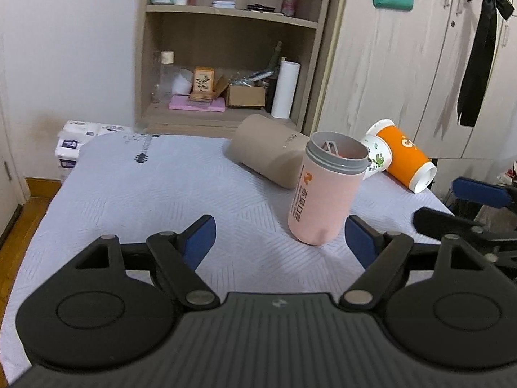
Q1. Sharing only one half of the picture, right or left, which half would mostly leave out the white flowered cup near 381,154?
A1. left

Q2. To pan the camera from the orange cup near 411,167 toward the beige cup near 267,146, which way should it turn, left or right?
A2. left

Q3. If a pointer moved straight across the picture from right to left, would it pass the orange cup near 411,167 before the pink cup near 333,170?
A3. yes

Q4. Moving a pointer rightward across the image, is the beige cup near 267,146 reached after the white flowered cup near 381,154?
A4. no

